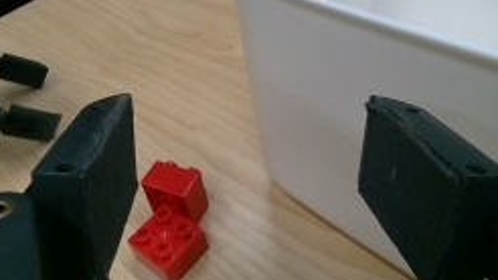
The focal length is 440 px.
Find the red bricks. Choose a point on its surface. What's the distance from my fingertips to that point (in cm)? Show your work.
Where the fingertips would meet: pixel (248, 139), depth ≈ 11.2 cm
Red bricks: pixel (173, 222), depth ≈ 24.9 cm
Forward = object depth - fingertip depth = 24.9 - 11.2 = 13.7 cm
Right of the fingertips ≈ -3.2 cm
Down from the fingertips ≈ 5.5 cm
Straight-line distance = sqrt(forward^2 + right^2 + down^2) = sqrt(13.7^2 + (-3.2)^2 + 5.5^2) = 15.1 cm
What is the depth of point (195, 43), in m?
0.41
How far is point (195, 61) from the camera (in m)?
0.39
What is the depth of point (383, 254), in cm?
21.9
